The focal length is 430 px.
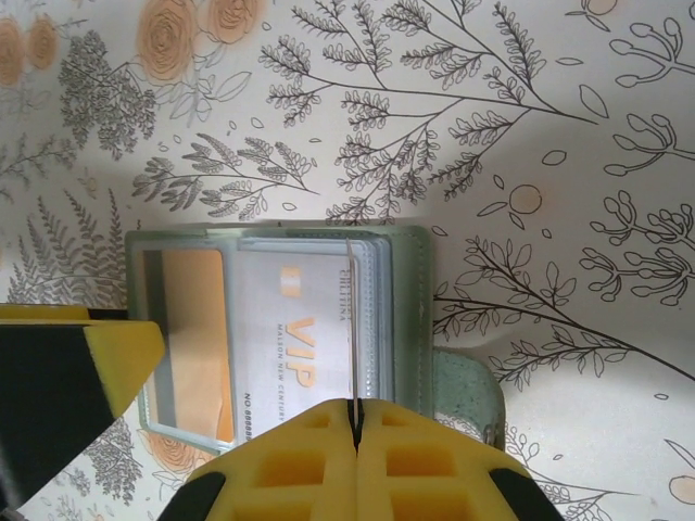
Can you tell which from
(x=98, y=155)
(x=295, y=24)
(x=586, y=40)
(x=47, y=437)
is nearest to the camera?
(x=586, y=40)

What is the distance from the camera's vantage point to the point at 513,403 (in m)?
0.133

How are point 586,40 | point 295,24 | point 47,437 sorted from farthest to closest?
point 295,24, point 47,437, point 586,40

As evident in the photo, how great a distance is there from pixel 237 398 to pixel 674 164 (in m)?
0.168

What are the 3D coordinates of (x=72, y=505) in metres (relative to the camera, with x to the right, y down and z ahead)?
(-0.181, 0.160, 0.273)

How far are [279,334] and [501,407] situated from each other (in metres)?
0.081

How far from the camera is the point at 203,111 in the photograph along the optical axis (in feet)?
0.605

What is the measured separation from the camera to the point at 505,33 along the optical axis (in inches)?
4.88

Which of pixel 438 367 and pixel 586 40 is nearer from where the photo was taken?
pixel 586 40

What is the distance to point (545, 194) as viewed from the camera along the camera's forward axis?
0.123 metres

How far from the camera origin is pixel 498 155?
128mm

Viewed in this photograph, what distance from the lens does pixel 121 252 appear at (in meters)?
0.222

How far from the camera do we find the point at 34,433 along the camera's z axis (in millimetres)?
134

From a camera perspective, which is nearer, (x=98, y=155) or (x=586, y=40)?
(x=586, y=40)

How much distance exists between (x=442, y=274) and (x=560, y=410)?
0.054 meters

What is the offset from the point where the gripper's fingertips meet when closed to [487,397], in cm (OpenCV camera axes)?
(4.2, 0.8, 4.1)

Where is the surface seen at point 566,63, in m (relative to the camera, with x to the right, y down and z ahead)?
(0.060, -0.055, 0.117)

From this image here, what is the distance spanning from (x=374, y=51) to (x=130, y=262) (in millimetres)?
151

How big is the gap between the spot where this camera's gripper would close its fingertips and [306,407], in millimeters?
69

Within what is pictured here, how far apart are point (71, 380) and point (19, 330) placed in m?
0.023

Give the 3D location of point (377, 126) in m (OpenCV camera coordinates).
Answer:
(0.009, -0.046, 0.146)

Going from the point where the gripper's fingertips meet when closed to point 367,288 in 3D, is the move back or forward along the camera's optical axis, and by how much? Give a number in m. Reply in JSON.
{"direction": "forward", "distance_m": 0.051}

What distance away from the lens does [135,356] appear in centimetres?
16.2

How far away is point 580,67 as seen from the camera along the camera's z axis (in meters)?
0.116

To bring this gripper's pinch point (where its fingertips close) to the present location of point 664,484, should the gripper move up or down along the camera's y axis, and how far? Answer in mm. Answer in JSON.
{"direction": "down", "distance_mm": 26}

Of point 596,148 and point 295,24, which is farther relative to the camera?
point 295,24

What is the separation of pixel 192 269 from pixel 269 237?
1.78 inches
